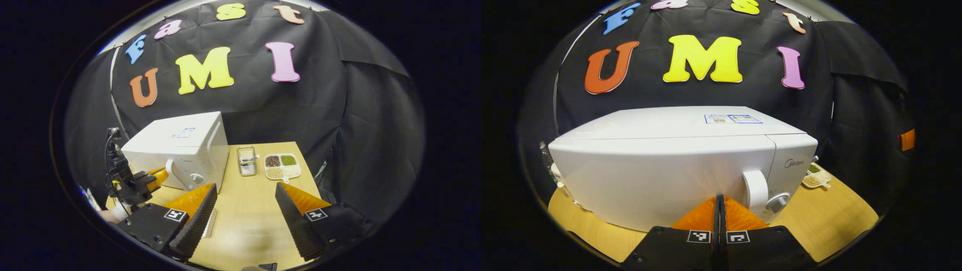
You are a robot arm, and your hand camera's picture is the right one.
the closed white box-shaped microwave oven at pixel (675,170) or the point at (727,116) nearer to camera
closed white box-shaped microwave oven at pixel (675,170)
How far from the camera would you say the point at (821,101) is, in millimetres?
635
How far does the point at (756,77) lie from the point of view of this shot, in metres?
0.564
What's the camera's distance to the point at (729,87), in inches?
21.9
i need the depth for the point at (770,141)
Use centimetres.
12.7
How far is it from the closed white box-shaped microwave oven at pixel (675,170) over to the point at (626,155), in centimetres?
4.9
